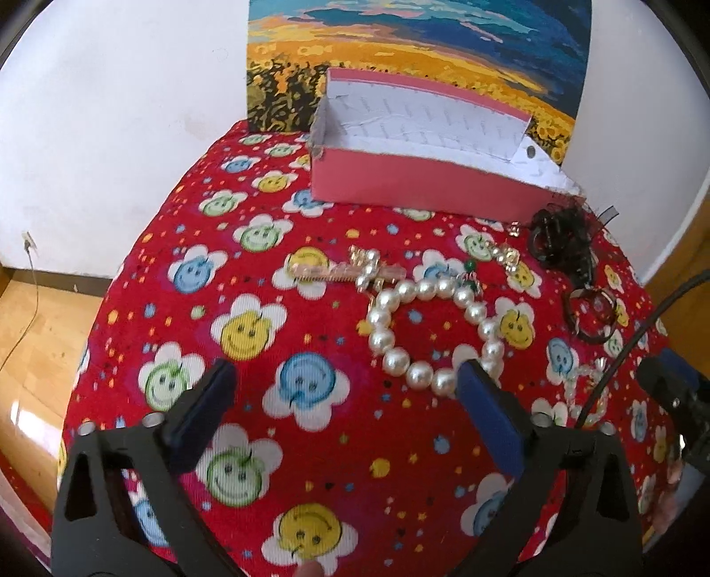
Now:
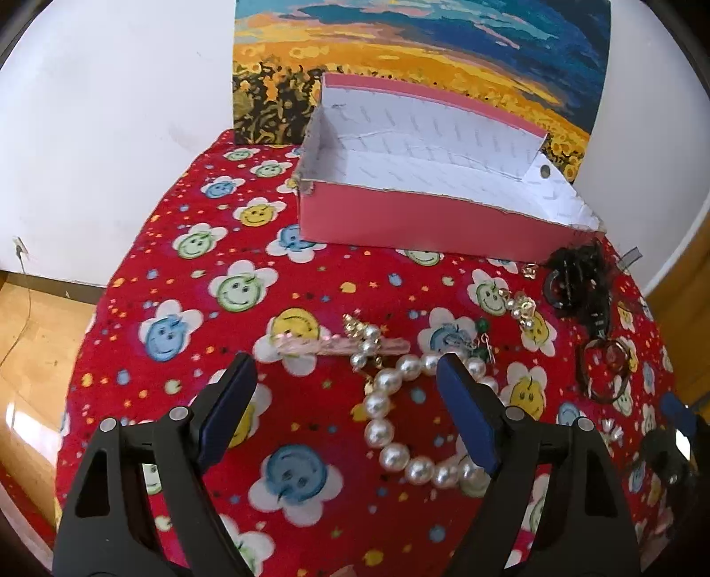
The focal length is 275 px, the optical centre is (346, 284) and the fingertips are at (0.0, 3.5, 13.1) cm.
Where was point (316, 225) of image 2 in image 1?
[325, 186]
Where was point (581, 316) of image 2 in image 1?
[563, 265]
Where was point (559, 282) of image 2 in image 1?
[543, 240]
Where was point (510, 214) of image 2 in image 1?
[489, 174]
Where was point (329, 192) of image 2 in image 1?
[336, 157]
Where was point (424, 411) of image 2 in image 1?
[421, 329]
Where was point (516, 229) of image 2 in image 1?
[497, 190]
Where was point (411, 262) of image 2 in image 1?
[406, 217]
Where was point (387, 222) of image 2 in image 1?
[385, 183]
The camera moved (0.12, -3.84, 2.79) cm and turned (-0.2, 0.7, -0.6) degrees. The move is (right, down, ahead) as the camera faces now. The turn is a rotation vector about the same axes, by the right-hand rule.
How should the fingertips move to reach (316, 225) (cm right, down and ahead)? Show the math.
Same point in image 1: (325, 186)
Lens distortion: too large to triangulate
Estimated depth ≈ 17.3 cm
Right of the camera = (x - centre x) * depth / focal length = (316 - 346) * 17.3 / 275 = -1.9 cm
Down from the camera = (y - centre y) * depth / focal length = (225 - 284) * 17.3 / 275 = -3.7 cm
Offset = (right, down, depth) - fingertips = (-1.9, -3.7, 17.3) - (0.0, 3.5, 13.1) = (-1.9, -7.2, 4.2) cm
Is that point where the fingertips would close? no
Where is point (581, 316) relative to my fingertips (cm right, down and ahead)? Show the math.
Same point in image 1: (563, 265)
Lens distortion: too large to triangulate
Estimated depth ≈ 16.1 cm
Right of the camera ≈ 19.1 cm
Down from the camera ≈ 2.6 cm
Offset = (right, down, depth) - fingertips = (19.1, 2.6, 16.1) - (0.0, 3.5, 13.1) = (19.1, -0.9, 3.0) cm
Is that point where the fingertips would close? no
